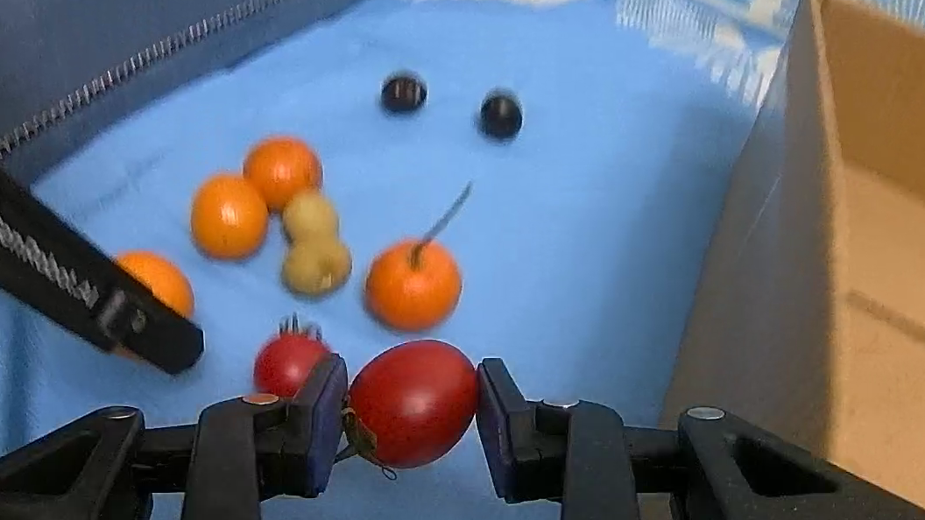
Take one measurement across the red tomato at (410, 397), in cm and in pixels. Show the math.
Physical span: about 2.7 cm
Edges: (402, 343), (420, 465)
Apparent span = sqrt((420 - 402)^2 + (465 - 343)^2) = 123 px
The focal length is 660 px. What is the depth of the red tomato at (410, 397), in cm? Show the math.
Distance = focal length * physical span / apparent span = 660 * 2.7 / 123 = 14.5 cm
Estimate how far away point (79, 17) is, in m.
0.300
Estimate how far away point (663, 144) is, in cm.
39.5
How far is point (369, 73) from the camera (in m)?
0.428
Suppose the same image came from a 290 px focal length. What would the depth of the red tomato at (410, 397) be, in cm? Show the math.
Distance = focal length * physical span / apparent span = 290 * 2.7 / 123 = 6.4 cm
